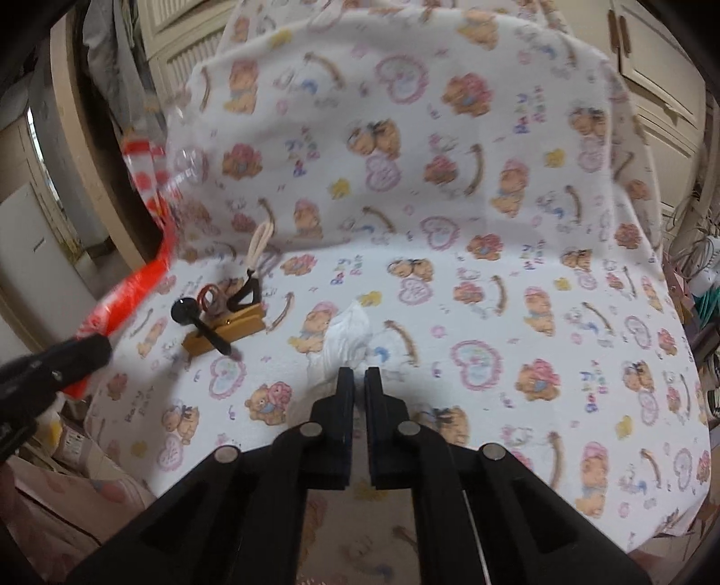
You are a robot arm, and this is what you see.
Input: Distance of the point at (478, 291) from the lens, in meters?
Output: It's roughly 0.196 m from the lens.
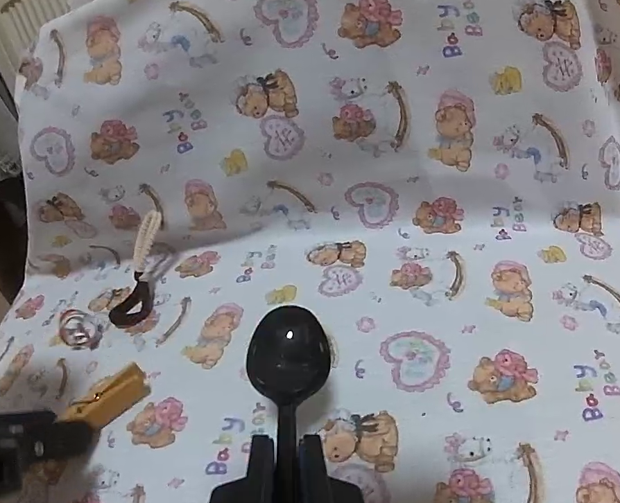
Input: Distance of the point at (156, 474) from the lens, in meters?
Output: It's roughly 0.163 m from the lens.
